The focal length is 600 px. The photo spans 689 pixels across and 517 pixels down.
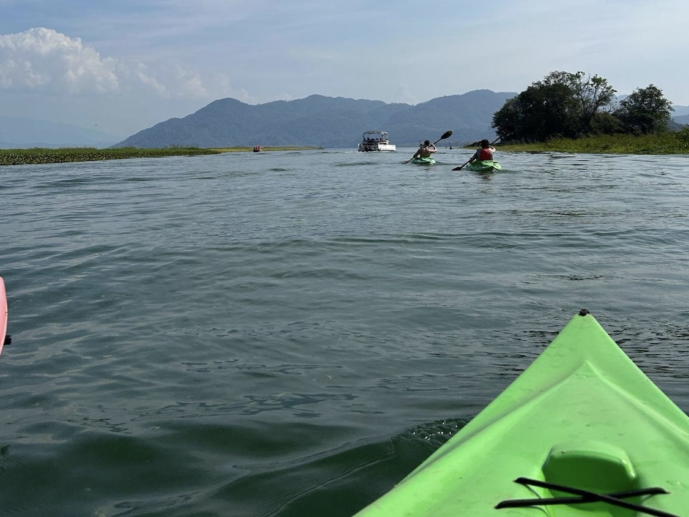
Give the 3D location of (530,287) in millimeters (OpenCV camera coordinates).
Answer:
(1932, 299, 6222)

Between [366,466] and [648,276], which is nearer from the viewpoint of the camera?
[366,466]

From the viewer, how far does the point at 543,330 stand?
4.91 metres

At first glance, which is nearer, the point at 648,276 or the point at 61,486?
the point at 61,486

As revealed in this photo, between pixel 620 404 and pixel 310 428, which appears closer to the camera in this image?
pixel 620 404

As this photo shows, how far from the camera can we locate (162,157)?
5135 cm

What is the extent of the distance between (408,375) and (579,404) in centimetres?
169

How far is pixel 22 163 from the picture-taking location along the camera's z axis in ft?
118

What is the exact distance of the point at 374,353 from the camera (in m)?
4.57

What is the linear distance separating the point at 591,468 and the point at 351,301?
387 centimetres

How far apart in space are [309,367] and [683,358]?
2.66 m

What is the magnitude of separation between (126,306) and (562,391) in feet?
14.8

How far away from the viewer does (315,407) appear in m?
3.72

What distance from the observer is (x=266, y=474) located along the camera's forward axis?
118 inches

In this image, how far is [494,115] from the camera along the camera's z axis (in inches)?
2595

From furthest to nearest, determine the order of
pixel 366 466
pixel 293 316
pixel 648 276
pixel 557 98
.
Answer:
pixel 557 98 > pixel 648 276 > pixel 293 316 > pixel 366 466

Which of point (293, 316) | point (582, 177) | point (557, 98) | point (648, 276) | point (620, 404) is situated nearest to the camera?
point (620, 404)

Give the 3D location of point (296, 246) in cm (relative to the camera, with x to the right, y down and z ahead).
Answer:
(-68, -17, 860)

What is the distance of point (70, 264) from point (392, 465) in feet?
20.3

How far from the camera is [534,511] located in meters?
1.87

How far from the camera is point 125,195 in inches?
662

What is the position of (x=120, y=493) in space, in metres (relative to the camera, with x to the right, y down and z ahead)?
(-1.08, 1.13, 2.89)

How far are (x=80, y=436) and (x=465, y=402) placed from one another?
2.27 m
